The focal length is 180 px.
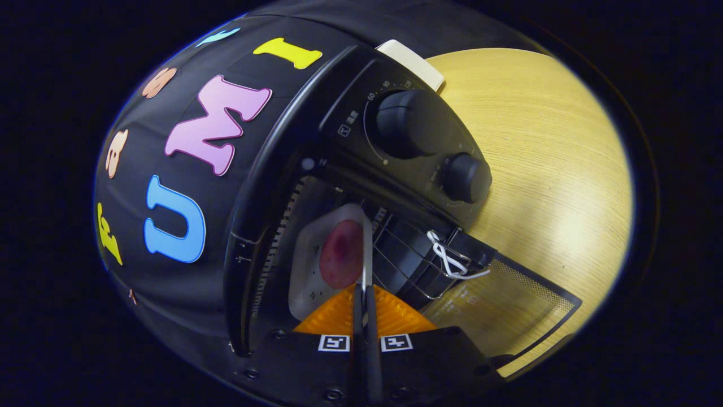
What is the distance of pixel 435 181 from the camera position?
107 mm

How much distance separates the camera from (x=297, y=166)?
68mm

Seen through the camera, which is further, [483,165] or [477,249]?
[477,249]

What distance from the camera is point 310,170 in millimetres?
71

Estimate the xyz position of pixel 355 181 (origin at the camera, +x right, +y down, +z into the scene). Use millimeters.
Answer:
(-5, -16, 83)

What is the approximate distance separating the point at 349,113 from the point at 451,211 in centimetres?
10.5

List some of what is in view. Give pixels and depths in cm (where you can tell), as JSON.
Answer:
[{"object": "wooden table", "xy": [553, 158]}, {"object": "glass door", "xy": [508, 305]}, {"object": "open toaster oven", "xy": [316, 141], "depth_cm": 6.6}, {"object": "pale block", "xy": [409, 62]}, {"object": "wire rack", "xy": [406, 254]}, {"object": "white plate", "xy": [316, 249]}]

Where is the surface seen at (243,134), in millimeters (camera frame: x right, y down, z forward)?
(-399, -282, 451)

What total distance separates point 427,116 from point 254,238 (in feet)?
0.32

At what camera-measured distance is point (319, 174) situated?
0.07m

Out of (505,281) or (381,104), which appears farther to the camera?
(505,281)

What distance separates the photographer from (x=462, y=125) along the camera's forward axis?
10.0 centimetres

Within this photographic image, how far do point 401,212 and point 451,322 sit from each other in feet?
0.53

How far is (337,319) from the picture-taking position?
0.300ft

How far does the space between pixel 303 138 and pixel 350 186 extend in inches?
1.29

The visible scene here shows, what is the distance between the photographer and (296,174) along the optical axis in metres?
0.07

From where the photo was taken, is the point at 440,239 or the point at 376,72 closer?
the point at 376,72

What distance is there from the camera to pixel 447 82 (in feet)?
0.87
